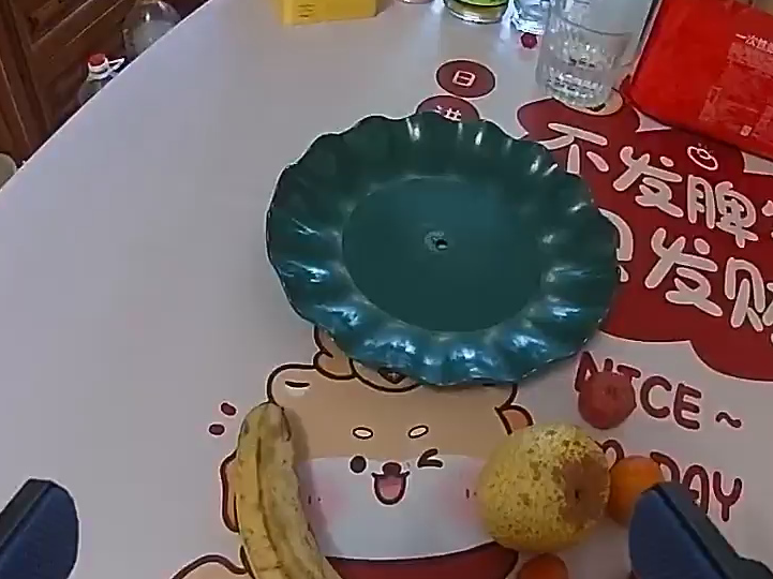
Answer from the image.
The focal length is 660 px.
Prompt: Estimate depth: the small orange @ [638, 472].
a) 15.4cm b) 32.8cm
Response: b

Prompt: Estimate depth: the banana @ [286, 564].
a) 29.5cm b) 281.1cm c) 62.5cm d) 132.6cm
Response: a

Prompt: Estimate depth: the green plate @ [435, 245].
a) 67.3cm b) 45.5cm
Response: b

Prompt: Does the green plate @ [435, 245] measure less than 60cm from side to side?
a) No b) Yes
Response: b

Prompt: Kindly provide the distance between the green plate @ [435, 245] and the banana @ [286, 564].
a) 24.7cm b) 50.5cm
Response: a

